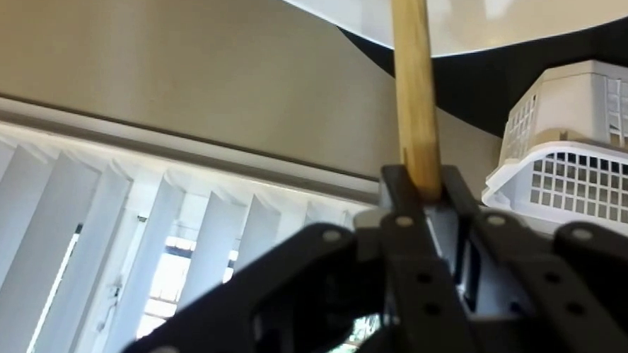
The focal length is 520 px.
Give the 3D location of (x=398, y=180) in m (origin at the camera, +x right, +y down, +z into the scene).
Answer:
(0.025, 0.001, 0.155)

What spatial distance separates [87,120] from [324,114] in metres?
0.34

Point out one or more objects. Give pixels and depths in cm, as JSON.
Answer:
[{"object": "wooden spoon", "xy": [414, 61], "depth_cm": 16.0}]

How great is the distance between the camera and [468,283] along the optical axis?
13.4 cm

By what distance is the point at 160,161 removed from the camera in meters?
0.73

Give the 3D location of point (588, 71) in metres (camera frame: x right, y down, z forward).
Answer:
(0.268, -0.102, 0.495)

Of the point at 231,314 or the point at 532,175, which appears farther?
the point at 532,175

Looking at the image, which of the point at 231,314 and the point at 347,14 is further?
the point at 347,14

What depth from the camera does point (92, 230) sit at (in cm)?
75.4

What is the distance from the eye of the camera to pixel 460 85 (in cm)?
60.3

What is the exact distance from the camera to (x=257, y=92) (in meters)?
0.75

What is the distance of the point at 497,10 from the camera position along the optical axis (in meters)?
0.28

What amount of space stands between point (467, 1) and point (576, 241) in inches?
8.22

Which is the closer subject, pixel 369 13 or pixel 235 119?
pixel 369 13

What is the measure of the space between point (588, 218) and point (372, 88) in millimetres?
327

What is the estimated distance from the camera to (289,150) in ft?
2.41

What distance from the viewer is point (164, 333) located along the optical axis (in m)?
0.09

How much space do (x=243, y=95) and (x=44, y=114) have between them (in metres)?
0.28
